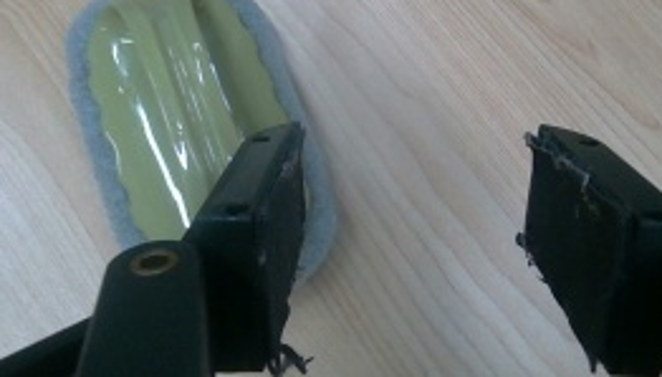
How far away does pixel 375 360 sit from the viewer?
0.223 meters

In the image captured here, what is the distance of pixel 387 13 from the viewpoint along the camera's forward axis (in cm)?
25.2

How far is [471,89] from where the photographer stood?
0.250 meters

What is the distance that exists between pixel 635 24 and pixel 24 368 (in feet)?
0.988

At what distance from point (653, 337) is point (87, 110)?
0.628 ft

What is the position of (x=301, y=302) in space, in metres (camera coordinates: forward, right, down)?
(0.223, -0.011, 0.045)

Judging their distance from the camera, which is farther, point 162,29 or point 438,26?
point 438,26

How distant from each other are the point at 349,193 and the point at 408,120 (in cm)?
4.3

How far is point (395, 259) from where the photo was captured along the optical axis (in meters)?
0.231

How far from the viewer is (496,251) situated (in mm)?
238

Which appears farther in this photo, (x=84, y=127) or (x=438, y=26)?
(x=438, y=26)

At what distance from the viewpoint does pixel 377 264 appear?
23.0cm

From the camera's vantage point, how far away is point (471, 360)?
22.8 cm

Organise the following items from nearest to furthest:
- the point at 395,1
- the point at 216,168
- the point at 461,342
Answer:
the point at 216,168, the point at 461,342, the point at 395,1

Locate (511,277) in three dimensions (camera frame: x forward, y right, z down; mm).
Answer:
(236, 78, 38)

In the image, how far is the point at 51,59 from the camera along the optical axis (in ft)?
0.742

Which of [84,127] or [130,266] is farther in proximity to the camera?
[84,127]

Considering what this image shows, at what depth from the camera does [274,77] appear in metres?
0.216

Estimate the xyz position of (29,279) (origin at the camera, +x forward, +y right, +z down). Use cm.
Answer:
(21.1, -11.0, 3.3)

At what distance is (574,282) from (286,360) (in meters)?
0.153

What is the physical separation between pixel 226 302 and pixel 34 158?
0.573 ft

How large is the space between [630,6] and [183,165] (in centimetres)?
24.0

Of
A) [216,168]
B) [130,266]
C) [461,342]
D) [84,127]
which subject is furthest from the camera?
[461,342]
